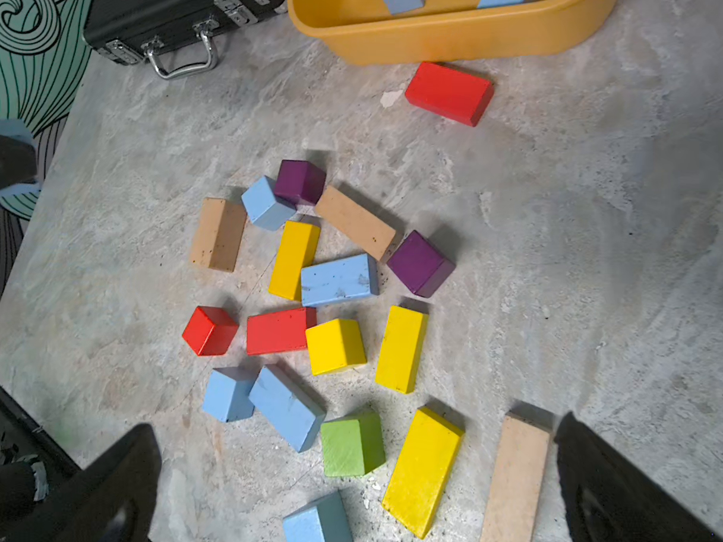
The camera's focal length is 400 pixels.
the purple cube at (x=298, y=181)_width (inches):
1.5
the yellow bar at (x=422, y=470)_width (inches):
1.2
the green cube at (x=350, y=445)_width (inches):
1.6
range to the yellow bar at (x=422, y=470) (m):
0.243
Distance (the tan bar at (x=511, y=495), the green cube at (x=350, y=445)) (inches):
3.7
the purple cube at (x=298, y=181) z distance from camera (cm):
32.9
